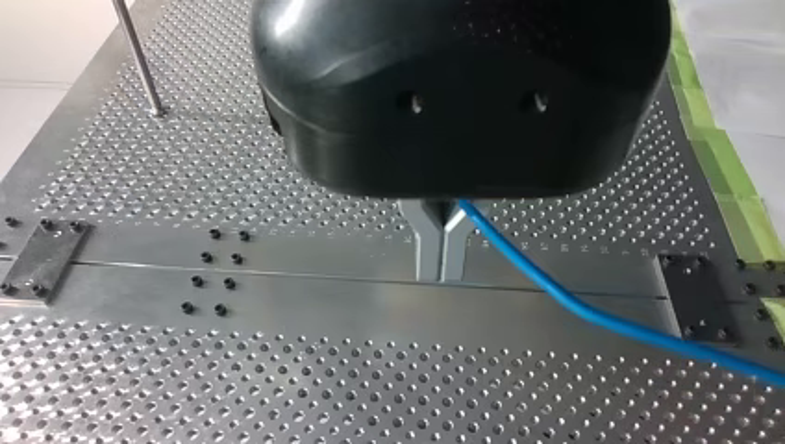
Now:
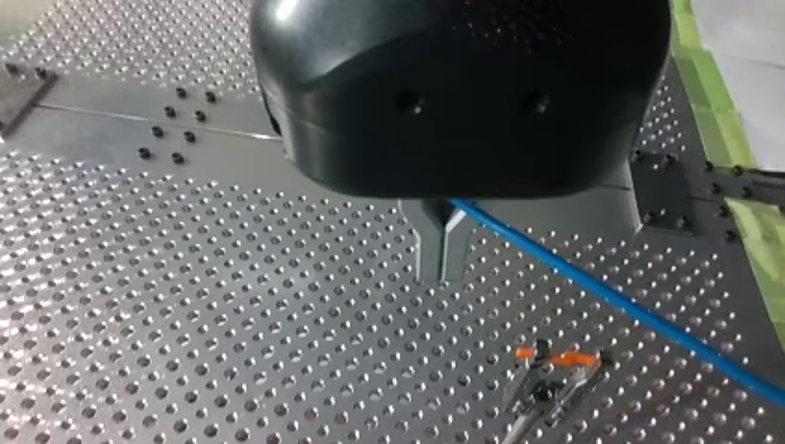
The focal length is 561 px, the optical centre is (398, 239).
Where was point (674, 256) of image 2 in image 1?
[720, 371]
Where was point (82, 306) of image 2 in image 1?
out of view
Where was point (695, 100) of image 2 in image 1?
[716, 189]
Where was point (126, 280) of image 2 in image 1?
out of view
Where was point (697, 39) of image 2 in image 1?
[709, 118]
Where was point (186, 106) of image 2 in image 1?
[221, 249]
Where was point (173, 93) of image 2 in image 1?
[207, 235]
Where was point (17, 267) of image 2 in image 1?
out of view
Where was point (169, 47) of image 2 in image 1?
[196, 182]
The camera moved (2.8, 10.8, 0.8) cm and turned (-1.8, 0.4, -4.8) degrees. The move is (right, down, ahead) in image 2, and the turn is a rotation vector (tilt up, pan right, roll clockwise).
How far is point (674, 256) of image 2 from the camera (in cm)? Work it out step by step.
Same point in image 1: (720, 371)
Lens distortion: small
Corrected for the turn = (720, 371) rotated by (1.8, -0.4, 4.8) degrees = (701, 378)
Shift in y = 378 - 256 = 122 px
Pixels from centre = 378 - 239 = 139 px
Depth = (focal length · move down - pixels from centre · move ahead) / shift = (561 · 10.8 - 139 · 0.8) / 122 = (6058.8 - 111.2) / 122 = 5947.6 / 122 = 48.8 cm
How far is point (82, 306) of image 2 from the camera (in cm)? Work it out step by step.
Same point in image 1: out of view, so can't triangulate
Depth by eye ≈ 41.0 cm
